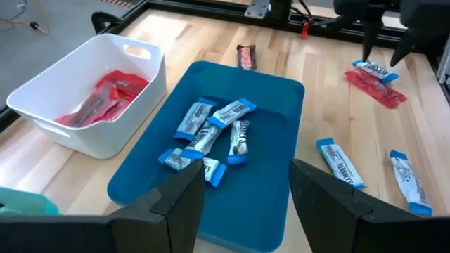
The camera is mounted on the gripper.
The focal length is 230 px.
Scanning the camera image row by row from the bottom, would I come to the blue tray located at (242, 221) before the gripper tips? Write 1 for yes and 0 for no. 1
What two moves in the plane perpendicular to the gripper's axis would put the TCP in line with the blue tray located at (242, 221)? 0.9 cm right, then 14.9 cm down
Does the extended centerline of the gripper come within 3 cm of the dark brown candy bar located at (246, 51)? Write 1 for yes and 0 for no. 0
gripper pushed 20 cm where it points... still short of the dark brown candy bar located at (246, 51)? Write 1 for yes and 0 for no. 1
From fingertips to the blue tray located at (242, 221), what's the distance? 19.7 cm
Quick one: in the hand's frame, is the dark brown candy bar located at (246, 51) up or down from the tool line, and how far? 4.4 cm up
